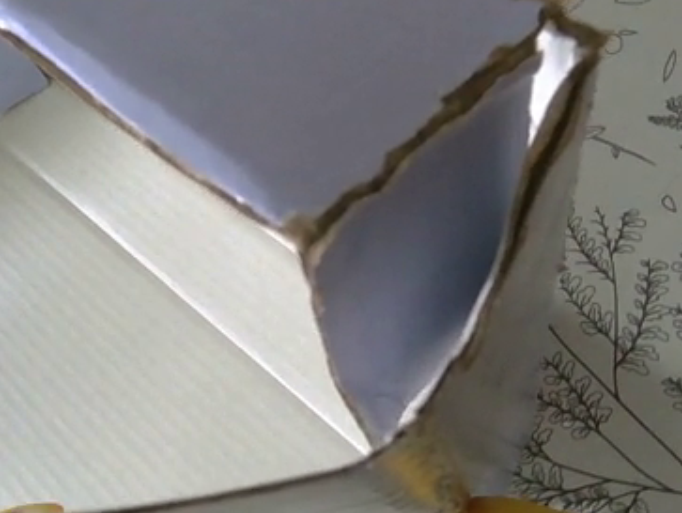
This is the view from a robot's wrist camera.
<question>between pixel column 4, row 156 and pixel column 156, row 386 which is further from camera</question>
<answer>Pixel column 4, row 156</answer>
<question>What distance separates pixel column 624, row 100 from the camera?</question>
<answer>About 19 centimetres</answer>
<question>Work out how far pixel column 175, row 374 is from the camera's viewpoint.</question>
<answer>About 20 centimetres</answer>
<question>Camera-to-pixel column 162, row 406 range?</question>
<answer>About 20 centimetres</answer>
<question>Give the depth of pixel column 12, row 241 relative to the camera.</question>
<answer>About 23 centimetres</answer>
